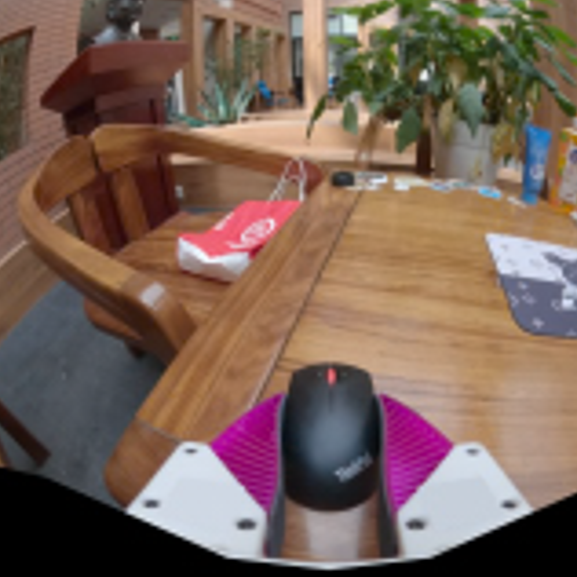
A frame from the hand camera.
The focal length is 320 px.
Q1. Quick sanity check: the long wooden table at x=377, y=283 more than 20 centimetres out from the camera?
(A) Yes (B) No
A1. A

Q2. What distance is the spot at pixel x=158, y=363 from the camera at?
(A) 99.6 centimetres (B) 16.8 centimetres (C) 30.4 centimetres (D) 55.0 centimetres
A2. A

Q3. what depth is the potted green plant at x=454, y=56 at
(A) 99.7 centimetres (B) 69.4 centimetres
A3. B

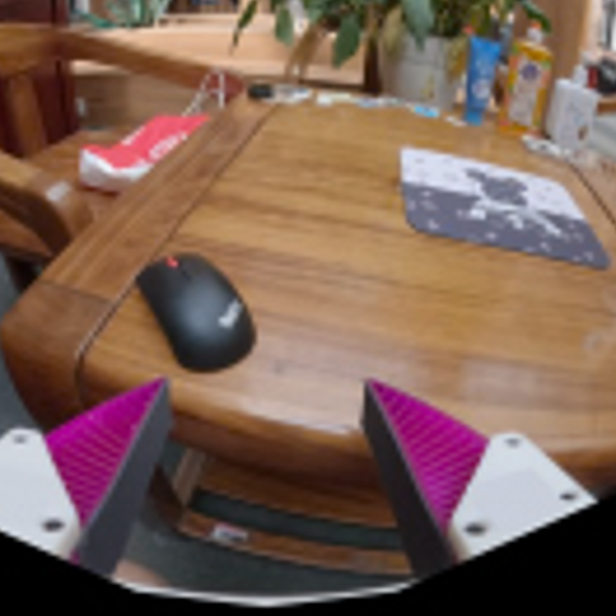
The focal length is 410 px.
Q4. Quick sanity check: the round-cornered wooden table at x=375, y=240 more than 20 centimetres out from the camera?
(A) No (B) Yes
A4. B

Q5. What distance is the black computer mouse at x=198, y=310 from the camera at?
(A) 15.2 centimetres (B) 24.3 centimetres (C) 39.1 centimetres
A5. B

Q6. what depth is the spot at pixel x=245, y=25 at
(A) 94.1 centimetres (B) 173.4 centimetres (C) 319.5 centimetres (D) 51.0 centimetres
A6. A

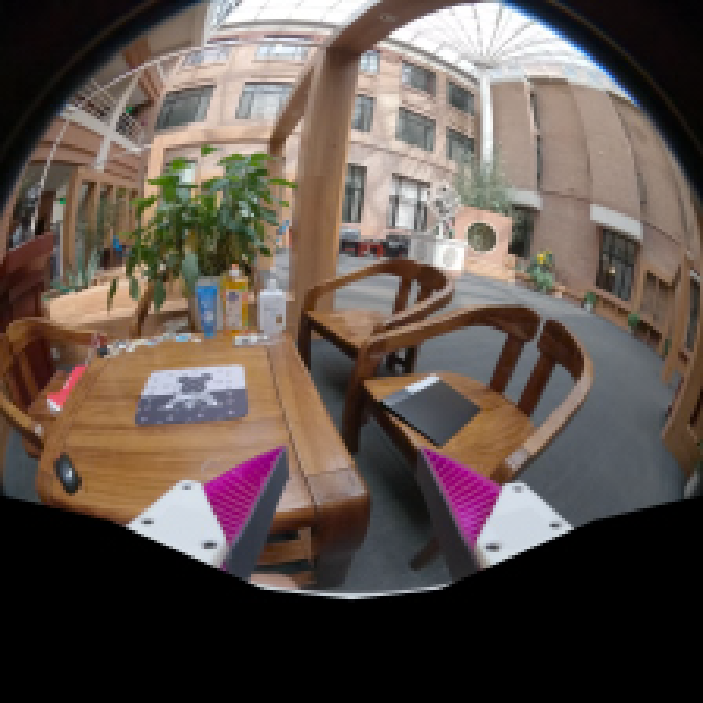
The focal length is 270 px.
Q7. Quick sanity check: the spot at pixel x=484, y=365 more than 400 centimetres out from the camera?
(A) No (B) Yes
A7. A

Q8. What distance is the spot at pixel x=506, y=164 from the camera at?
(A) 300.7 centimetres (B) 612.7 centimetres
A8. B

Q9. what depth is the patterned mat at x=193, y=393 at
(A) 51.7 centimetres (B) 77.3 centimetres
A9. A

